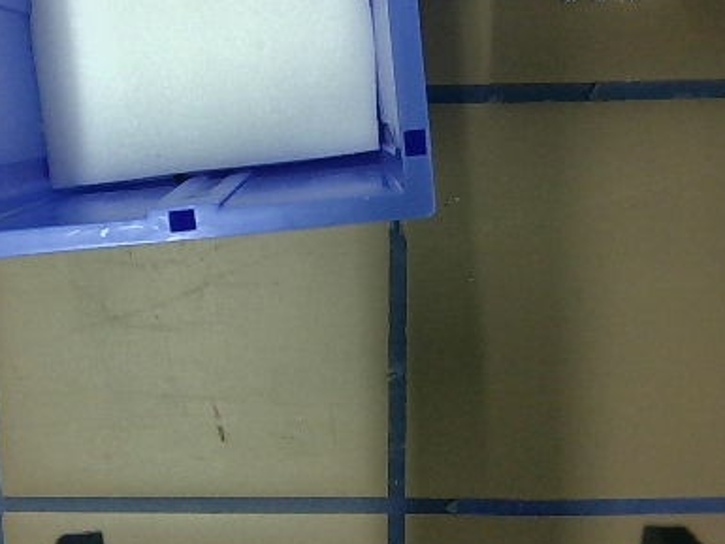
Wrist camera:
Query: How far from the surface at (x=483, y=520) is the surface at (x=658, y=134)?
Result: Roughly 24.3 cm in a straight line.
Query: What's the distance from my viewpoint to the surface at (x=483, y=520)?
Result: Depth: 52.7 cm.
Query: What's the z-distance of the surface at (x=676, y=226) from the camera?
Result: It's about 49.2 cm away.
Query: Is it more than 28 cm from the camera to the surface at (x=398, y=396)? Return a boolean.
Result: True
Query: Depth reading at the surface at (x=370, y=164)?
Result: Close to 44.7 cm.
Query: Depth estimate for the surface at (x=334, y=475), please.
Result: The depth is 52.0 cm.
